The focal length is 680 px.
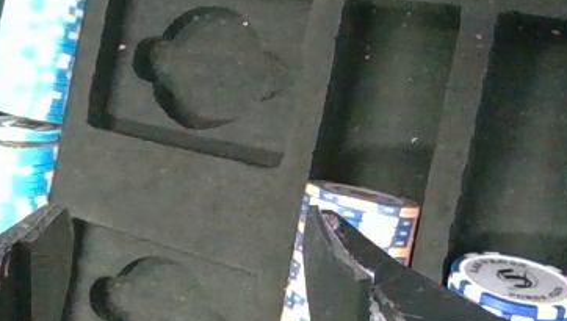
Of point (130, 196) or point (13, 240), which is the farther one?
point (130, 196)

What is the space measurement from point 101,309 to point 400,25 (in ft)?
0.577

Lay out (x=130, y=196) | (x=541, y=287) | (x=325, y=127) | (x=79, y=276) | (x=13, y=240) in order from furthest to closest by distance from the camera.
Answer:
(x=79, y=276) > (x=130, y=196) > (x=325, y=127) > (x=541, y=287) > (x=13, y=240)

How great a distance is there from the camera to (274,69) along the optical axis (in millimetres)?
274

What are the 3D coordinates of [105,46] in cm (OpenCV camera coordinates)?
(-7.7, -4.9, 28.6)

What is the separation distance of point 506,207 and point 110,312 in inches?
6.78

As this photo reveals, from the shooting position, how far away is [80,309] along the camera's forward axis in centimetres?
29.8

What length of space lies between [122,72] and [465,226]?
0.154 meters

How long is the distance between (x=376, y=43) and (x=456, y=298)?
17.7 centimetres

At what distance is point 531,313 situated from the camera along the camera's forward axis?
0.682 ft

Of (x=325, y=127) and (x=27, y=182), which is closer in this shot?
(x=325, y=127)

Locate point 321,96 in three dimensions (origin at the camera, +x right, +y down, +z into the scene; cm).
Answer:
(1.3, -2.3, 24.7)

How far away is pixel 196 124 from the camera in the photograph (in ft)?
0.934

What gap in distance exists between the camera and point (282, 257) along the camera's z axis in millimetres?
252

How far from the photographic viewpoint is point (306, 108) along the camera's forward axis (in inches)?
9.79

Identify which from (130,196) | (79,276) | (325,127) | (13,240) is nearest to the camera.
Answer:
(13,240)

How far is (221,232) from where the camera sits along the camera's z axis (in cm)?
26.0

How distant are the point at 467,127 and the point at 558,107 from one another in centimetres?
3.6

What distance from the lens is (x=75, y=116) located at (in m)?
0.286

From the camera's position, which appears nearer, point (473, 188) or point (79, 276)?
point (473, 188)

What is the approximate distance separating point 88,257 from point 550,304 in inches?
7.30

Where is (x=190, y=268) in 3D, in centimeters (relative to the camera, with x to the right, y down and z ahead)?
(-3.9, 4.4, 28.0)

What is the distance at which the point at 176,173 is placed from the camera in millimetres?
267
